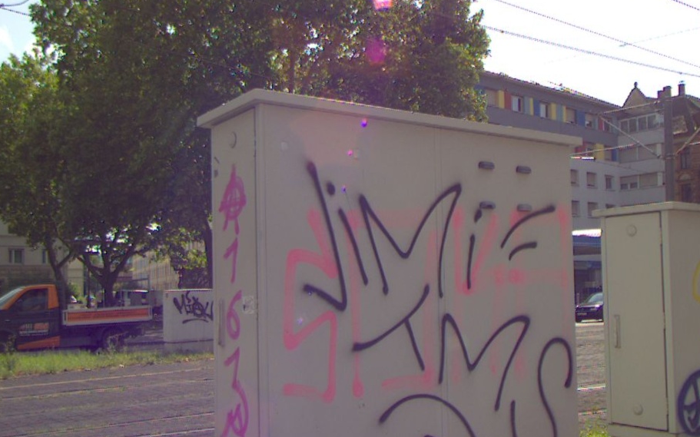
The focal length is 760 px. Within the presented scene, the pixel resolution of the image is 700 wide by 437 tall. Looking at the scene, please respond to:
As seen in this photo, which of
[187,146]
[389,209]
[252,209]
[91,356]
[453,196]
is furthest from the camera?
[187,146]

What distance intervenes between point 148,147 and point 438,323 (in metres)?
28.1

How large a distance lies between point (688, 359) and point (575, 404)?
4016 mm

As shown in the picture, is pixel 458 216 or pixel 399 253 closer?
pixel 399 253

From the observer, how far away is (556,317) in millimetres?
4206

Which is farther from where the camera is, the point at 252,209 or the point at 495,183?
the point at 495,183

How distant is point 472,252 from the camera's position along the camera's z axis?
388 cm

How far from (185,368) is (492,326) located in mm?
9971

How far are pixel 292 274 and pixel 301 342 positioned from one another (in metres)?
0.29

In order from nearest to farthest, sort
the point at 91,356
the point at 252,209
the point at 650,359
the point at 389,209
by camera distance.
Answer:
the point at 252,209 → the point at 389,209 → the point at 650,359 → the point at 91,356

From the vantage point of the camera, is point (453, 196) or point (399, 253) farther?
point (453, 196)

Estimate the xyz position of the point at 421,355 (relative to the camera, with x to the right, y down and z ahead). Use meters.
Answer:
(0.34, 0.63, 3.60)

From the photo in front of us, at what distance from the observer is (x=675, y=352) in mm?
4854

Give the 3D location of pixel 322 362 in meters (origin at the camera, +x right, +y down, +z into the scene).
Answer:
(-0.12, 0.60, 3.25)

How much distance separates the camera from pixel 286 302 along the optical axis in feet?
10.6

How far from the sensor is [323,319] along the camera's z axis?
3.31m

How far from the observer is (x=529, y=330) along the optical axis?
4.07 metres

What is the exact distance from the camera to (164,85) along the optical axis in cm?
3291

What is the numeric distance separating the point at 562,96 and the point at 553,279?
236 ft

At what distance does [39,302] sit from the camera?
1966 cm

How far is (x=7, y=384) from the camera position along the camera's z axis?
1127 centimetres

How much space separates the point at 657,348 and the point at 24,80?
183 feet

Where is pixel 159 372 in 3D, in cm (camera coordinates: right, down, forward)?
(-316, 245, 1232)
